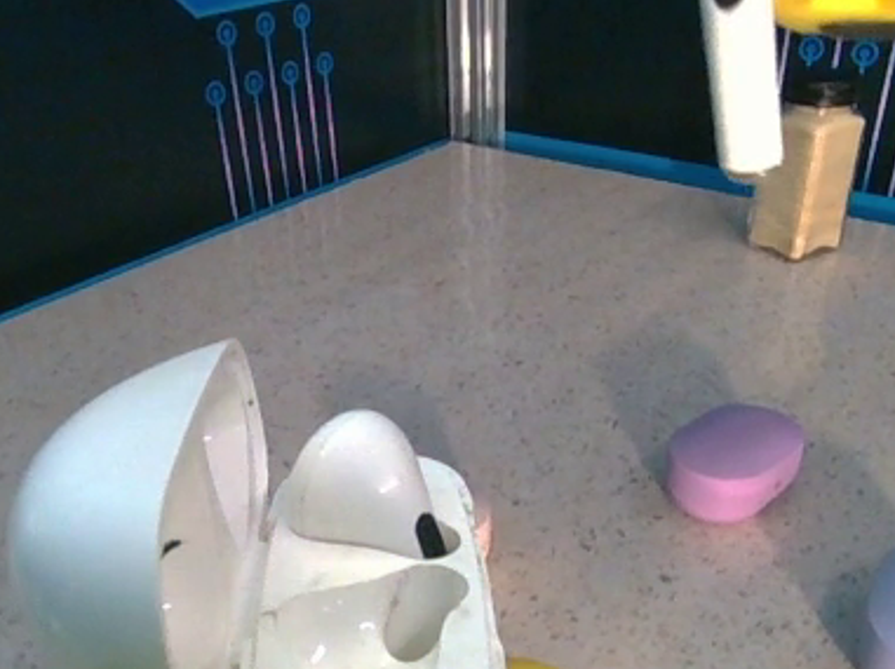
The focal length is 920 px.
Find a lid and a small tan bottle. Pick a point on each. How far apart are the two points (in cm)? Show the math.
Lid: at (139, 512), depth ≈ 6.2 cm
Small tan bottle: at (802, 198), depth ≈ 53.0 cm
Gap in the image plane ≈ 29.1 cm
Depth gap = 53.0 - 6.2 = 46.8 cm
Total distance = sqrt(gap in the image plane^2 + depth gap^2) = sqrt(29.1^2 + 46.8^2) = 55.1 cm
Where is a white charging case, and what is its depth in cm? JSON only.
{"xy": [179, 602], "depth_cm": 6.4}
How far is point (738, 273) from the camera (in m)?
0.543
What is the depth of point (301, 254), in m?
0.615
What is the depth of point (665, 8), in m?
0.715
